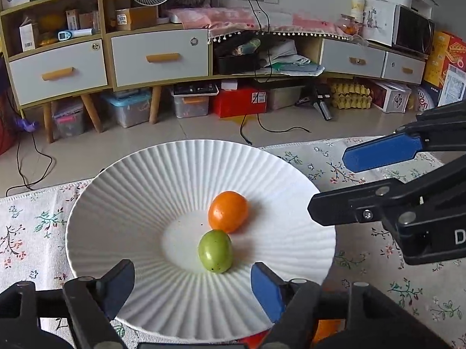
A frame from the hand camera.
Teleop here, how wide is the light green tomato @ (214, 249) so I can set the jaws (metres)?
0.025
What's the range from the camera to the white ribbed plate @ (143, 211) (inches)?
9.8
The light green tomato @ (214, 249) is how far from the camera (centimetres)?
20.1
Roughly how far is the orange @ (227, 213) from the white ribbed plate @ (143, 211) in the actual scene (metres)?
0.075
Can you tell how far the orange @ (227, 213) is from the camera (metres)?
0.230
